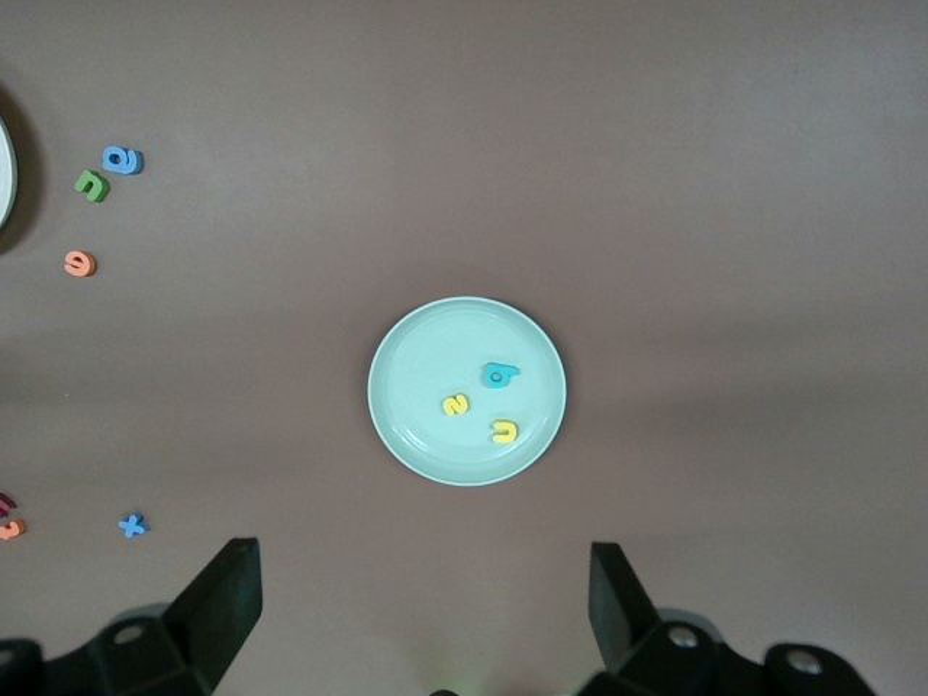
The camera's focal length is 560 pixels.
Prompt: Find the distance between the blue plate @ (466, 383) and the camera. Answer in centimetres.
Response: Roughly 58.2 cm.

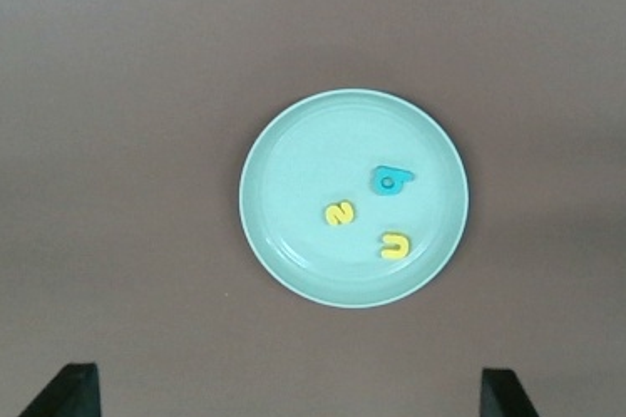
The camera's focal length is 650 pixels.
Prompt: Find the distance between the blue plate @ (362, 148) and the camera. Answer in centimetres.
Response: Roughly 57.2 cm.

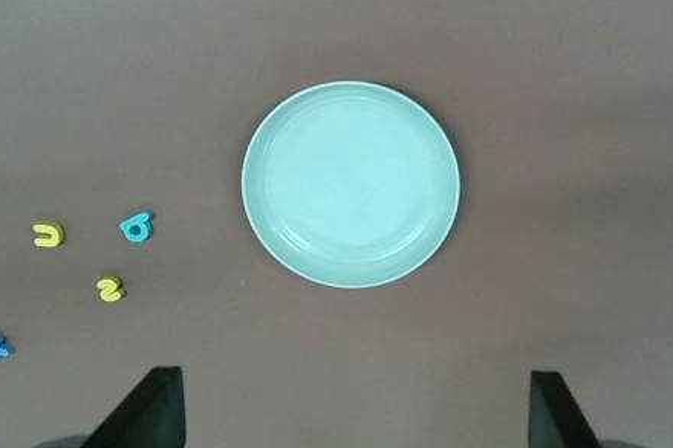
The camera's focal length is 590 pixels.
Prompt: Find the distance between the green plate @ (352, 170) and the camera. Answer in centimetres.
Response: Roughly 55.7 cm.

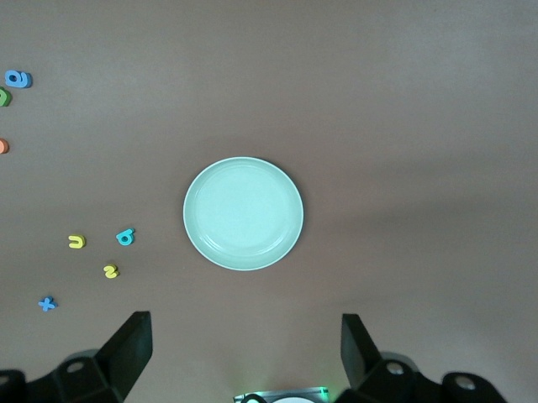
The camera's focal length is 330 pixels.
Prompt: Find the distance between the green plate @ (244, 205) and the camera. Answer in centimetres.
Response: Roughly 55.6 cm.

